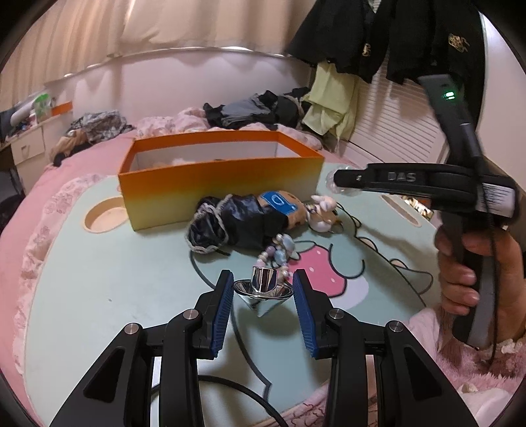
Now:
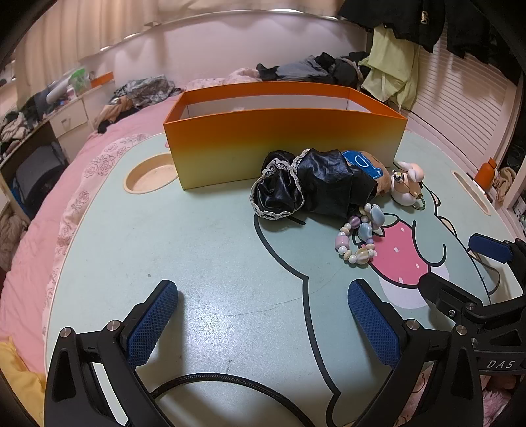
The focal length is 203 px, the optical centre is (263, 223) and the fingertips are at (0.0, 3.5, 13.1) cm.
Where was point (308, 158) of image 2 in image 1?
[229, 203]
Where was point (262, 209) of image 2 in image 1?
[194, 245]
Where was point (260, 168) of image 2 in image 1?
[193, 212]
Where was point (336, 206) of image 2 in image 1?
[253, 239]
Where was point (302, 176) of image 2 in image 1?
[225, 217]
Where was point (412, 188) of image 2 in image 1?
[325, 216]
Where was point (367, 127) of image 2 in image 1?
[286, 170]
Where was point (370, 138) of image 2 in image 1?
[290, 178]
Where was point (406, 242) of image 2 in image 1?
[322, 262]
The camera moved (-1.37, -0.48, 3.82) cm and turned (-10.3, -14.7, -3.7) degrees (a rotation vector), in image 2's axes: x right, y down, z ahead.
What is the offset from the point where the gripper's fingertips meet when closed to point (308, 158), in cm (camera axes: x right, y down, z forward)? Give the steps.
Match in image 1: (229, 203)
Lens distortion: too large to triangulate
Depth ≈ 13.2 cm
Right of the camera ≈ 3.1 cm
Down from the camera ≈ -4.4 cm
From the fingertips = (right, down, depth) - fingertips = (3.1, -4.4, 13.2) - (0.0, 3.5, 13.1) = (3.1, -7.9, 0.1) cm
Is that point where the fingertips would close? no
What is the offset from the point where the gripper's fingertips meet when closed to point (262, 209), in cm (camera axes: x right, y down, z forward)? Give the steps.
Match in image 1: (194, 245)
Lens distortion: too large to triangulate
Depth ≈ 13.4 cm
Right of the camera = (x - centre x) * depth / focal length = (262 - 263) * 13.4 / 203 = -0.1 cm
Down from the camera = (y - centre y) * depth / focal length = (209 - 223) * 13.4 / 203 = -0.9 cm
From the fingertips = (right, down, depth) - fingertips = (-0.1, -0.9, 13.4) - (0.0, 3.5, 13.1) = (-0.1, -4.4, 0.3) cm
Is that point where the fingertips would close? no
